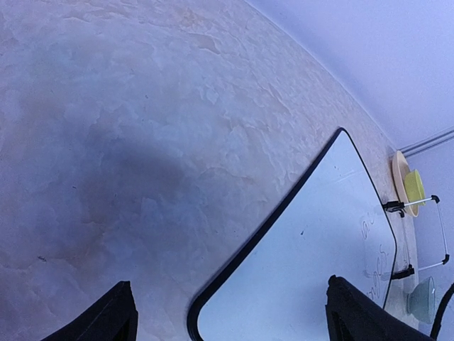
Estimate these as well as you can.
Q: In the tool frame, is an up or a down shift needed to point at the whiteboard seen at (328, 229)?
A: down
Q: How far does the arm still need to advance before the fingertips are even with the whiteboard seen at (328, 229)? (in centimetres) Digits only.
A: 17
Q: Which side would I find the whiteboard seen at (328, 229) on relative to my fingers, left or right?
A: right
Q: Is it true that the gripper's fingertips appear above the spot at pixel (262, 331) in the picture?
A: yes
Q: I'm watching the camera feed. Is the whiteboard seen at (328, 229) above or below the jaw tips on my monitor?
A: above
